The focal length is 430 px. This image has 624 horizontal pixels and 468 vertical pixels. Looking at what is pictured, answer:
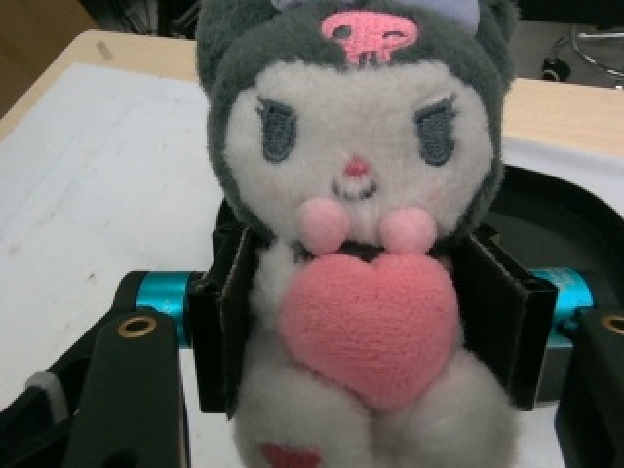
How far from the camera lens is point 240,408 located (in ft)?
0.260

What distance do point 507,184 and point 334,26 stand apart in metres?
0.266

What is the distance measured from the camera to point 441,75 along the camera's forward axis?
72 mm

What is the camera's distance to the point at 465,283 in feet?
0.302

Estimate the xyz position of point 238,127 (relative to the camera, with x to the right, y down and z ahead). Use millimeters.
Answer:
(-14, -20, 79)

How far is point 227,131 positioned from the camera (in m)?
0.080

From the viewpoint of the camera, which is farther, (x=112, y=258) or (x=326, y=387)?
(x=112, y=258)

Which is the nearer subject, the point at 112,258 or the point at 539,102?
the point at 539,102

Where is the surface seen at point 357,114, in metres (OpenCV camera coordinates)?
(0.008, -0.020, 0.072)

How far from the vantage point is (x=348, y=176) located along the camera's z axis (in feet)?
0.248

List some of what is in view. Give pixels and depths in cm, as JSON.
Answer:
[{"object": "plush toy", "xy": [359, 242], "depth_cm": 7.9}]

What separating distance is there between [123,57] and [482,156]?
64.7 cm

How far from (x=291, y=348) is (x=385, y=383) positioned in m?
0.017

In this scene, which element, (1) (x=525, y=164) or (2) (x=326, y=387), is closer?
(2) (x=326, y=387)

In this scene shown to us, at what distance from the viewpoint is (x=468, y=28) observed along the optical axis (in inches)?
3.08

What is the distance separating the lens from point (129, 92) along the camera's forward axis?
528mm

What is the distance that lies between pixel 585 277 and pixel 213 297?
0.229 feet

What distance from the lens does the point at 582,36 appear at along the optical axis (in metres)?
1.056
